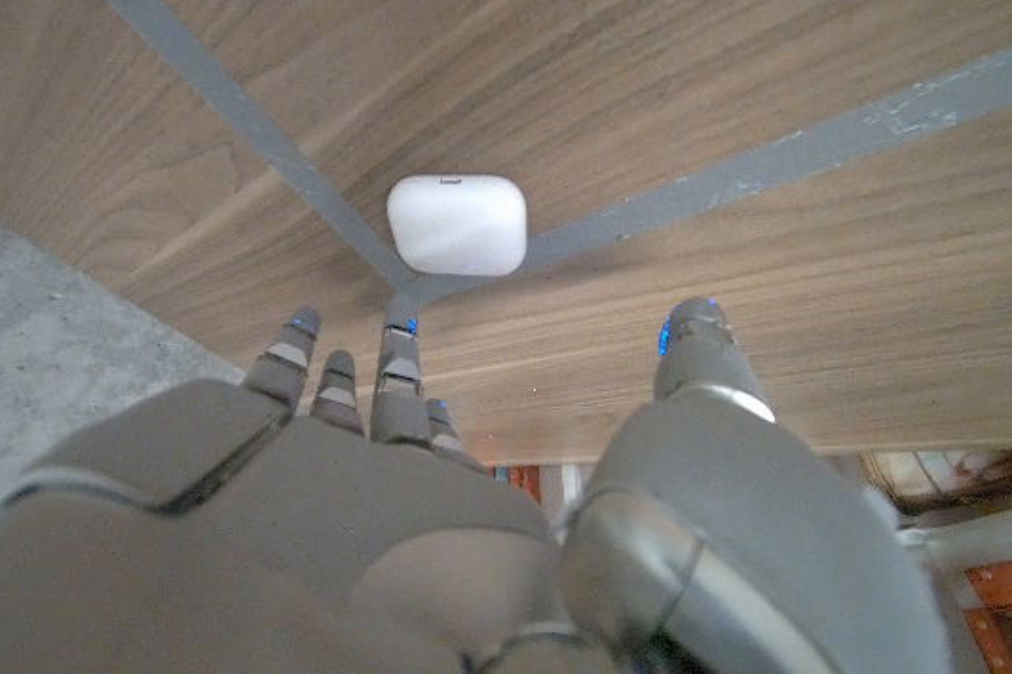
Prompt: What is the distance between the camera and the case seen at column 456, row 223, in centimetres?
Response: Approx. 17.3 centimetres.

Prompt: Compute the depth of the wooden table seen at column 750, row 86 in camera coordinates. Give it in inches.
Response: Approx. 5.2 inches.

